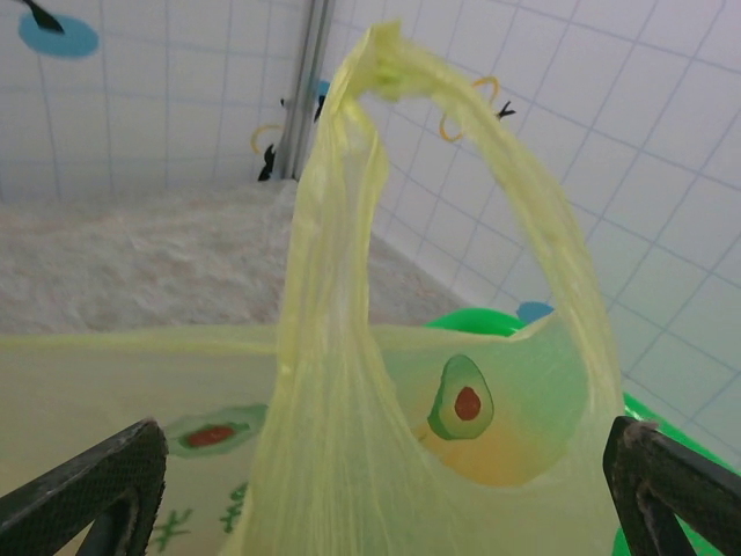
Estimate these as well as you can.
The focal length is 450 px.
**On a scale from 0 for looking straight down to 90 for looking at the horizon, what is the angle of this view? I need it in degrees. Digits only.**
59

